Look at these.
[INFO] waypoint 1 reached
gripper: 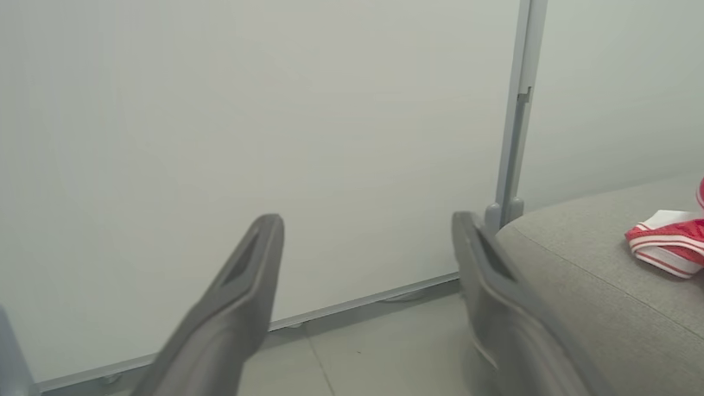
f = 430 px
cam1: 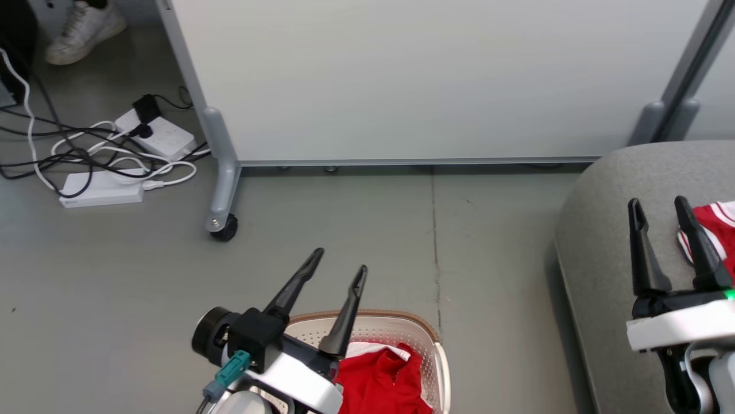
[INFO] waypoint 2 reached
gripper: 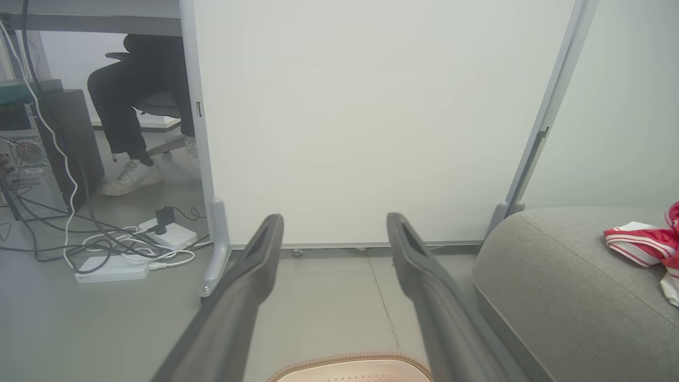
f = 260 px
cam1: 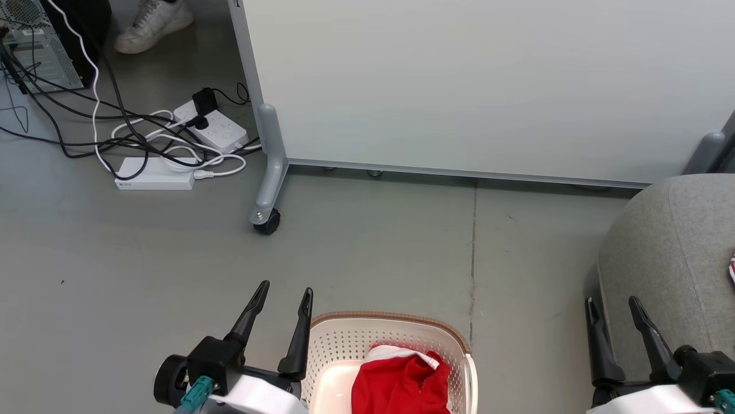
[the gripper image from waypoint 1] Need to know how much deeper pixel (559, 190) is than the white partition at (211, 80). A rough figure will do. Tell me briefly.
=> By about 43 centimeters.
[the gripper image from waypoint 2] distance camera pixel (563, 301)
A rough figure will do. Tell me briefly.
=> Around 43 centimeters.
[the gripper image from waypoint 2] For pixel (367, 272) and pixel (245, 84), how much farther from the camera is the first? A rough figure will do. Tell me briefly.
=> It's 22 centimeters deeper.
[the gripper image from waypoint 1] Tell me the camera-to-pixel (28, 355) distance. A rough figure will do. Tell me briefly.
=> The depth is 66 centimeters.
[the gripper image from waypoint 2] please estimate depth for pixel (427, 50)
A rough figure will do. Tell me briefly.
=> 63 centimeters or so.
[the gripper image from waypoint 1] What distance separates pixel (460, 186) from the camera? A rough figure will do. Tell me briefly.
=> About 89 centimeters from the camera.
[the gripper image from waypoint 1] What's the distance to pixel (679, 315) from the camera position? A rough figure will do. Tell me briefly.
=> Approximately 42 centimeters.
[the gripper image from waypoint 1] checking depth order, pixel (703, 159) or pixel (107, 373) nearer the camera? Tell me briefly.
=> Looks like pixel (107, 373).
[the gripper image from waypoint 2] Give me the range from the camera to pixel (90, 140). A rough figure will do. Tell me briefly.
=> It's roughly 118 centimeters from the lens.
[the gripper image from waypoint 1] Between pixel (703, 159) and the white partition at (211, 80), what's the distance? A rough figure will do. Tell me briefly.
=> Straight line: 149 centimeters.
